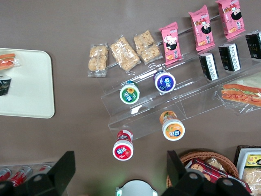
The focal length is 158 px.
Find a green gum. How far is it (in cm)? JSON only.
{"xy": [130, 94], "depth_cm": 43.6}
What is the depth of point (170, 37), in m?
0.489
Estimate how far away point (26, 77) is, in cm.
60.4
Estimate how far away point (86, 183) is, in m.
0.730
